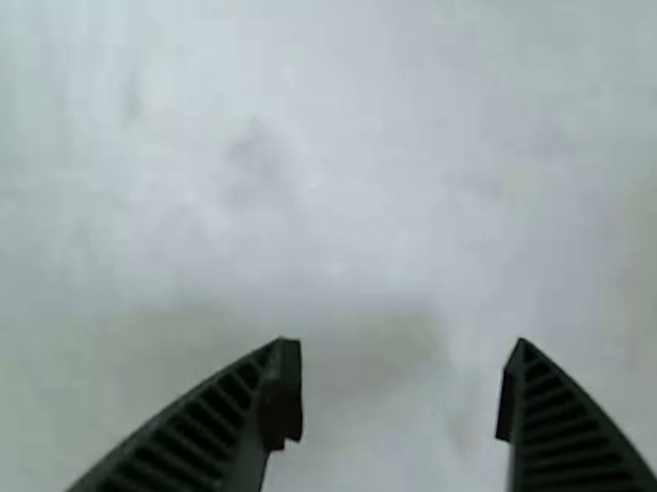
For this image, determine the depth of the spot at column 210, row 167. Use cm. A rough figure will do.
16
How far back from the lens is the spot at column 40, row 234 in cm? A rough figure will do.
16
Estimate the true distance between the spot at column 210, row 167 and the spot at column 230, row 17. Use cm. A rough figure will do.
4
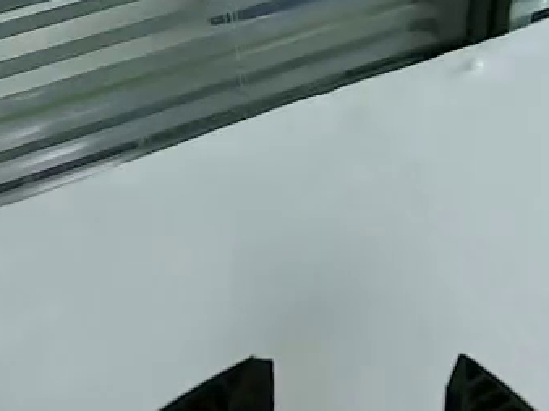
For this image, determine the depth of the spot at column 97, row 59. Use cm. A rough figure will do.
50
How far back from the lens is the spot at column 26, row 138 in cm? A rough figure will do.
50
Estimate the true distance between the spot at column 496, row 0 and the spot at column 148, row 157. Use cm. A rough figure will do.
28
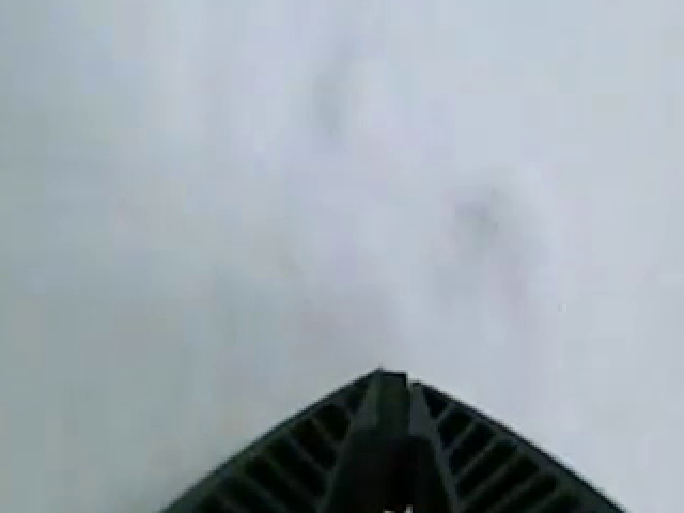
For this image, determine the depth of the spot at column 103, row 439. Use cm. A rough figure will do.
16
How far back from the lens is the spot at column 402, row 234 in cm? A rough figure will do.
16
Estimate the true distance between the spot at column 182, row 176 and the spot at column 402, row 234. Use cm. A rough figure will do.
4
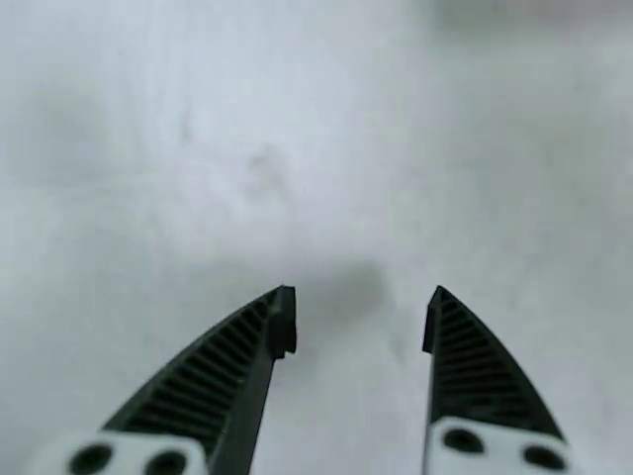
For this image, determine the depth of the spot at column 478, row 235. Use cm. A rough figure will do.
14
How far back from the lens is the spot at column 433, row 125 in cm? A rough figure will do.
15
Estimate the true distance between the spot at column 478, row 235 and the spot at column 407, row 350. Use cm. A rough figure will do.
4
